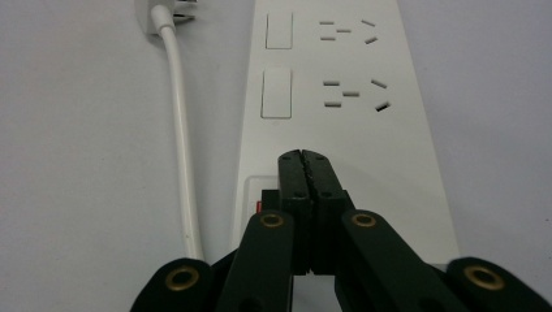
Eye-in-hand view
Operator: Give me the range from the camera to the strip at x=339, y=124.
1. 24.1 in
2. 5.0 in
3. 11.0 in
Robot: 2.
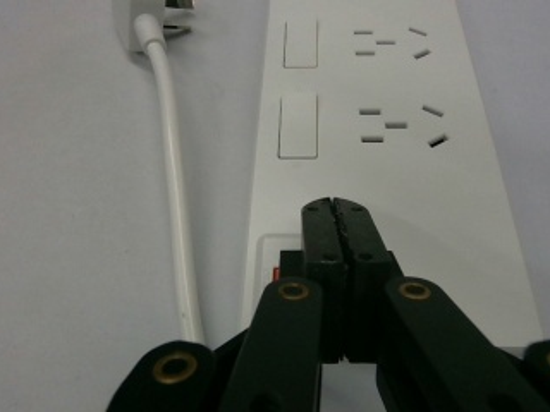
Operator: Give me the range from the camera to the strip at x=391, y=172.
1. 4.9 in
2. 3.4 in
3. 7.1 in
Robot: 1.
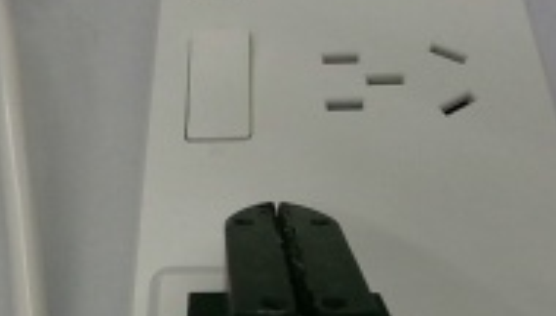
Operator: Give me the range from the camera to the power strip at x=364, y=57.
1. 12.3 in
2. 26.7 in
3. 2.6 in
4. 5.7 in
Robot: 4.
